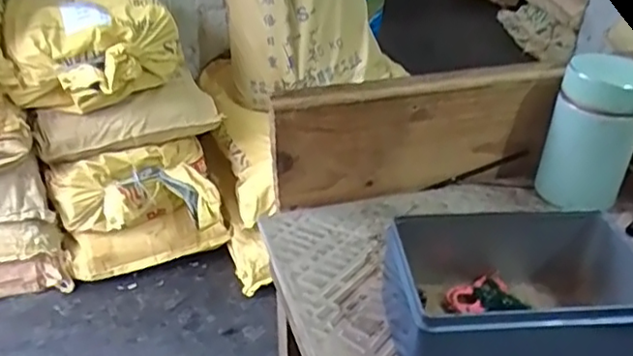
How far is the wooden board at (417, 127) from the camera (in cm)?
51.6
